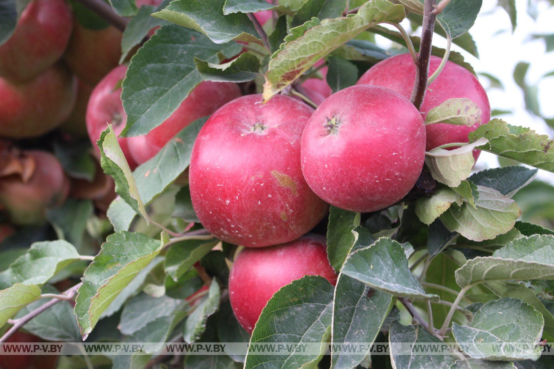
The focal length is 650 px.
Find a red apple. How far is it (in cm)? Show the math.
Pixel: (253, 173)
Endpoints: (250, 94), (258, 246)
Size in the image = sqrt((258 - 250)^2 + (246 - 94)^2) = 152 px
True size ≈ 7.9 cm
Distance = focal length * true size / size in the image = 650 * 7.9 / 152 = 33.8 cm
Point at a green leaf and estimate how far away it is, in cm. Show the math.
Pixel: (166, 74)
Endpoints: (121, 133), (202, 35)
Size in the image = sqrt((202 - 121)^2 + (133 - 35)^2) = 127 px
True size ≈ 7.6 cm
Distance = focal length * true size / size in the image = 650 * 7.6 / 127 = 38.9 cm
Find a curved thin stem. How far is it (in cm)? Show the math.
Pixel: (453, 309)
Endpoints: (439, 334), (468, 284)
Size in the image = sqrt((468 - 439)^2 + (334 - 284)^2) = 58 px
True size ≈ 2.8 cm
Distance = focal length * true size / size in the image = 650 * 2.8 / 58 = 31.4 cm
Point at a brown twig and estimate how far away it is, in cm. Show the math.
Pixel: (259, 30)
Endpoints: (249, 13), (270, 49)
Size in the image = sqrt((270 - 249)^2 + (49 - 13)^2) = 42 px
True size ≈ 2.4 cm
Distance = focal length * true size / size in the image = 650 * 2.4 / 42 = 37.1 cm
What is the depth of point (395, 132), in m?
0.30
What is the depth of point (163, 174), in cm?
39.0
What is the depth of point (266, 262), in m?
0.35
